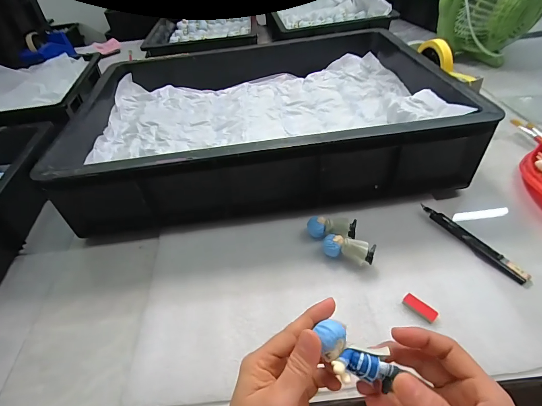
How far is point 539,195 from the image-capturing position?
453mm

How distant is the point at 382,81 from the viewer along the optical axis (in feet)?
2.033

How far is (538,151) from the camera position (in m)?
0.510

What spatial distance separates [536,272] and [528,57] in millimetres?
663

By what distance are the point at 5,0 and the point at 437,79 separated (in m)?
1.186

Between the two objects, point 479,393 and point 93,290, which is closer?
point 479,393

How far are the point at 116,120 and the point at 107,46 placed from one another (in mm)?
662

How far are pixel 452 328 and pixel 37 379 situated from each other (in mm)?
441

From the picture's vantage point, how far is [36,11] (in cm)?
100.5

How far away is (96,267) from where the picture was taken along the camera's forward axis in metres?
0.425

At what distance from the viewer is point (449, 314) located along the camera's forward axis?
340 mm

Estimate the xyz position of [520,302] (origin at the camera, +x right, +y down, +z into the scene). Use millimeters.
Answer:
(271, 108, 352)

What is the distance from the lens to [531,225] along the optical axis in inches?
16.62

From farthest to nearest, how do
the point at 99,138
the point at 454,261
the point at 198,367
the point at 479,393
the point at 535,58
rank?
the point at 535,58 → the point at 99,138 → the point at 454,261 → the point at 198,367 → the point at 479,393

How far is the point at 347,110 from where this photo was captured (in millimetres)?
550

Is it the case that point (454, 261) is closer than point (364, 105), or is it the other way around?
point (454, 261)

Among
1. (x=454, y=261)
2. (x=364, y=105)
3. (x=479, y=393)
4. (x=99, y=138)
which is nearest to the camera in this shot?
(x=479, y=393)

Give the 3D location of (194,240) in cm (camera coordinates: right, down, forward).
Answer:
(-11.0, 5.3, 43.8)

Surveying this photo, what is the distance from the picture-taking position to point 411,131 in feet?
1.267

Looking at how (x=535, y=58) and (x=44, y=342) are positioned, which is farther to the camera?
(x=535, y=58)

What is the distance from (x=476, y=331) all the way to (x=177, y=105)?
1.954 feet

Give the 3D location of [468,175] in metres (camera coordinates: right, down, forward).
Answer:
(0.279, -0.039, 0.455)

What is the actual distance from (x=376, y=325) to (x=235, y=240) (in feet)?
0.665
